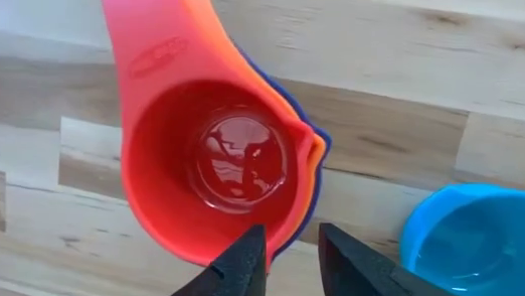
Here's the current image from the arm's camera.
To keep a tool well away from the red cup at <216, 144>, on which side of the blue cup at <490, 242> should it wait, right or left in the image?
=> Right.
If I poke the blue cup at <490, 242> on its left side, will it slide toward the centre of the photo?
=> No.
